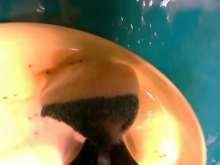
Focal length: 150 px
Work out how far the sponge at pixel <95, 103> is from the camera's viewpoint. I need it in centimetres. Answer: About 7.7 centimetres from the camera.
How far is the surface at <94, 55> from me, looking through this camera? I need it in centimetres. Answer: Maybe 8.7 centimetres.
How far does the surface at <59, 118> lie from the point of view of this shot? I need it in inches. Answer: Around 3.1 inches.
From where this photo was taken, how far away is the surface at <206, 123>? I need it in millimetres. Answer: About 123 millimetres from the camera.
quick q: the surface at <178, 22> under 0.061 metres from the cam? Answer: no
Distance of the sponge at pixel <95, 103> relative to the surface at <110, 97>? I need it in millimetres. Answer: The distance is about 9 millimetres.
